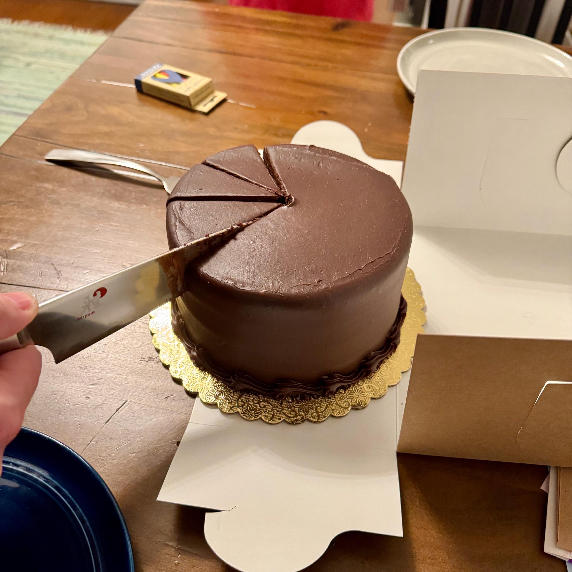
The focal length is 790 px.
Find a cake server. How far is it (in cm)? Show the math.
Position in the image: (108, 160)
Edge pixels: (50, 151), (178, 181)
Apparent span = sqrt((178 - 50)**2 + (181 - 151)**2) = 131 px
True span ~ 14.1 cm
Distance = focal length * true span / apparent span = 790 * 14.1 / 131 = 85.0 cm
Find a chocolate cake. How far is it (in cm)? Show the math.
Position in the image: (290, 268)
Edge pixels: (278, 146), (304, 392)
Apparent span = sqrt((304 - 278)**2 + (392 - 146)**2) = 247 px
True span ~ 20.0 cm
Distance = focal length * true span / apparent span = 790 * 20.0 / 247 = 64.0 cm
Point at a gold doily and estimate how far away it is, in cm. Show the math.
Position in the image: (293, 403)
Edge pixels: (178, 380), (409, 364)
Apparent span = sqrt((409 - 178)**2 + (380 - 364)**2) = 232 px
True span ~ 19.4 cm
Distance = focal length * true span / apparent span = 790 * 19.4 / 232 = 66.1 cm
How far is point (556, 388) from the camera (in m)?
0.54
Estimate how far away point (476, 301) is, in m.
0.73
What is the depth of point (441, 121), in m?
0.74
